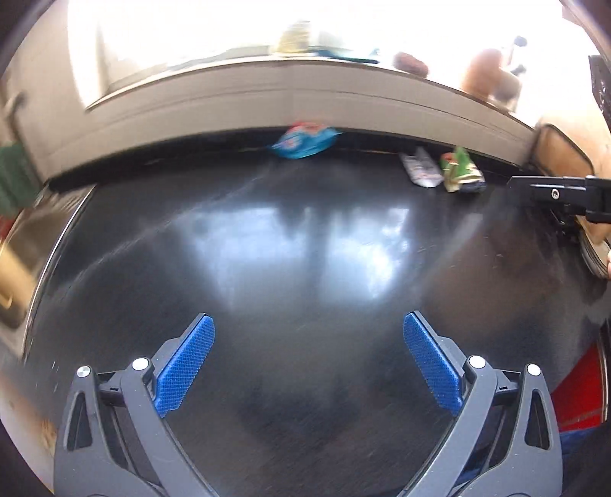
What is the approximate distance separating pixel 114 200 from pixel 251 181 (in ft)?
0.889

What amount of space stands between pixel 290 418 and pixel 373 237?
224mm

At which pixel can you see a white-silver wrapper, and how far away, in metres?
[422,170], 0.399 metres

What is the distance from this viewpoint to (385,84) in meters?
0.335

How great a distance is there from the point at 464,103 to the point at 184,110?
1.876 ft

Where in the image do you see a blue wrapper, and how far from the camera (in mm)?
(304,142), 393 mm

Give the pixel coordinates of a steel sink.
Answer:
[19,245]

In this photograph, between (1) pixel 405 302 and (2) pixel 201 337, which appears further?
(1) pixel 405 302

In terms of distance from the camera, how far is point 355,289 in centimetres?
23.9

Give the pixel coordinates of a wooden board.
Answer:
(558, 153)

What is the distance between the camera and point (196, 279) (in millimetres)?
236

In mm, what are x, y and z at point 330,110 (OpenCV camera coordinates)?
(45, -254, 379)

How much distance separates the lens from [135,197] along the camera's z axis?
325mm

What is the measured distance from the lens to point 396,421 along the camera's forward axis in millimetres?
153

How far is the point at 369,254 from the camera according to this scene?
0.883 feet

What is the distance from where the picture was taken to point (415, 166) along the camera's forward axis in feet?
1.339

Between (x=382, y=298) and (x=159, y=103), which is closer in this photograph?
(x=382, y=298)

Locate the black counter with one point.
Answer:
(306, 237)

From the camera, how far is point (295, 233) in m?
0.284

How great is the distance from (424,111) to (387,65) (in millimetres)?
120

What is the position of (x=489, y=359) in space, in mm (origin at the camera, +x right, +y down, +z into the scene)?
(208, 126, 181)

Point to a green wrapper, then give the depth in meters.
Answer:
(460, 172), 0.347 meters

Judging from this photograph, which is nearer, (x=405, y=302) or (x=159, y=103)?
(x=405, y=302)
